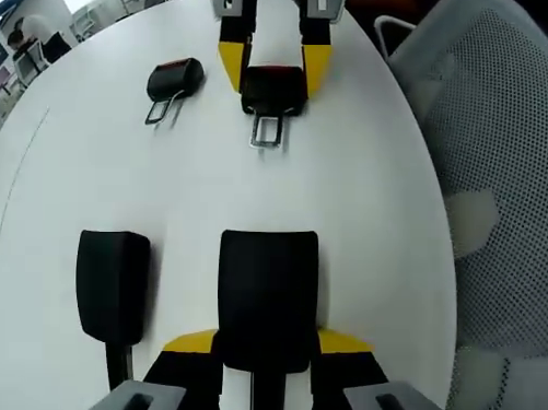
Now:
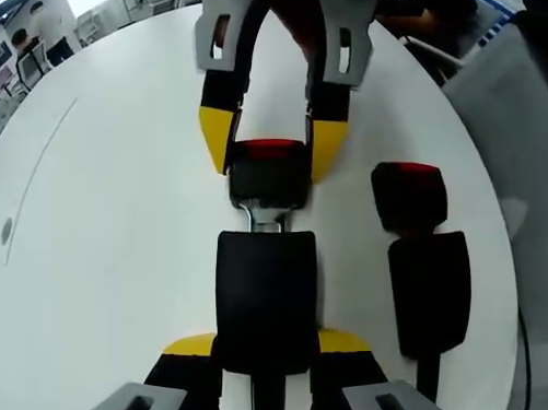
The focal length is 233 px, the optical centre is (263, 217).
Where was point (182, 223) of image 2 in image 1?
[85, 218]
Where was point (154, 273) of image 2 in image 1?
[68, 256]
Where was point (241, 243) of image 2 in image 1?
moved
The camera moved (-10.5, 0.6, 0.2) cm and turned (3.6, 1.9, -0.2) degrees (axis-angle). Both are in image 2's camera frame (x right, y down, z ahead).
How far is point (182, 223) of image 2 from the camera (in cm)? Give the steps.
Same point in image 1: (85, 218)
Lens distortion: too large to triangulate
Depth ≈ 15.3 cm
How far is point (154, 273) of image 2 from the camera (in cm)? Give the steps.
Same point in image 1: (68, 256)
Lens distortion: too large to triangulate
Depth ≈ 14.0 cm
